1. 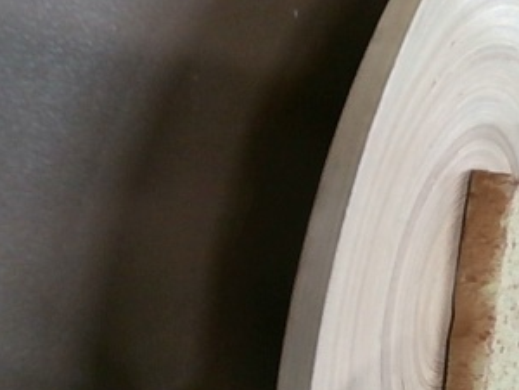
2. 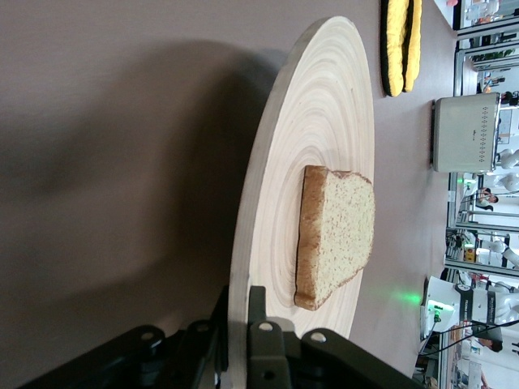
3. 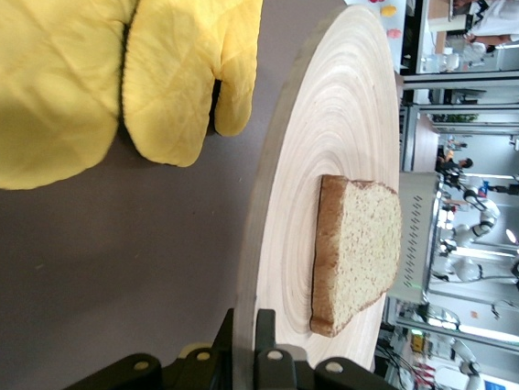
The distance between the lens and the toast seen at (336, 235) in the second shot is 265 millimetres.
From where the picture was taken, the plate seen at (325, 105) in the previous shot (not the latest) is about 237 millimetres away.
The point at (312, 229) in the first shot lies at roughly 130 millimetres from the camera.
